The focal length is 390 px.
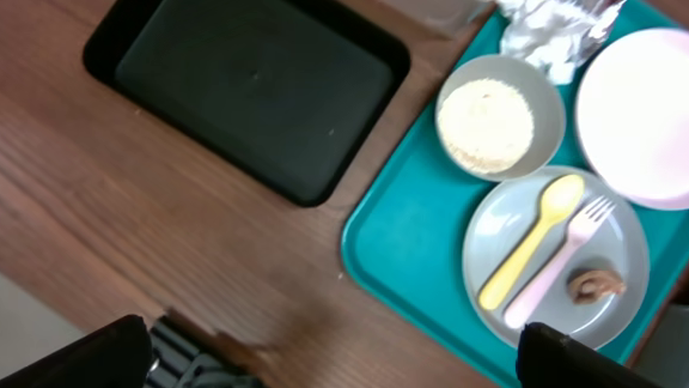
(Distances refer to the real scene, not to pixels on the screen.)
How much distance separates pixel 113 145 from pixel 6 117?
0.112 m

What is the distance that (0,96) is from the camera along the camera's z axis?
38.6cm

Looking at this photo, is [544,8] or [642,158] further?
[642,158]

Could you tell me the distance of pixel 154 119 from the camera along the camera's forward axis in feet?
1.289

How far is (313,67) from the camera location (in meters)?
0.404

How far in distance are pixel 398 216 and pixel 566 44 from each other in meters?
0.236

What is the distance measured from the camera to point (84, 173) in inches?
15.15

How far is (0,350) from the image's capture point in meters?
0.372

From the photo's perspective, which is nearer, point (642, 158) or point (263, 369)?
point (263, 369)

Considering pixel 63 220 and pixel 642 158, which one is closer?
pixel 63 220

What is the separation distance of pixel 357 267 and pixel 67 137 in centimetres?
32.2

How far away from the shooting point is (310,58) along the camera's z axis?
1.326ft

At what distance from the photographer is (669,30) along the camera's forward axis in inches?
16.03

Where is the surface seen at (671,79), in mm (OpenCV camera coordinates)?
(346, -121, 419)

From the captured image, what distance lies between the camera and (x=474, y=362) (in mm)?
378

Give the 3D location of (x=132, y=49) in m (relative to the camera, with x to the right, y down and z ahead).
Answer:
(-0.220, -0.149, 0.396)

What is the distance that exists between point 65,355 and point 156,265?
0.345 metres

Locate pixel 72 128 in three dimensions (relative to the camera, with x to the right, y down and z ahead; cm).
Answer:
(-27.8, -6.7, 38.8)

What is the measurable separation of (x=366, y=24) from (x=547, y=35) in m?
0.178

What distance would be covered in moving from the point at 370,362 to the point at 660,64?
43.4 cm

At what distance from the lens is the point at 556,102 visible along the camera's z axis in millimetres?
370
